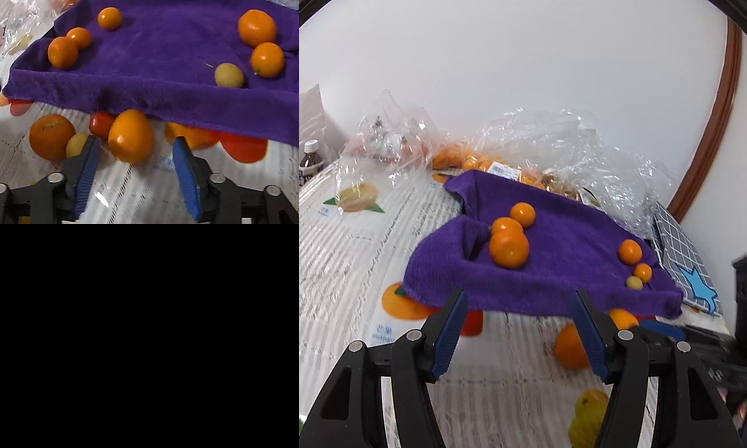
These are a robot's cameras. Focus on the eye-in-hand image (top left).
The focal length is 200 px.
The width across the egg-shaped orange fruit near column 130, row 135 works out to 3.1 centimetres.
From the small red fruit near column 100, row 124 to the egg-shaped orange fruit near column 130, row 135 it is 3.2 centimetres.
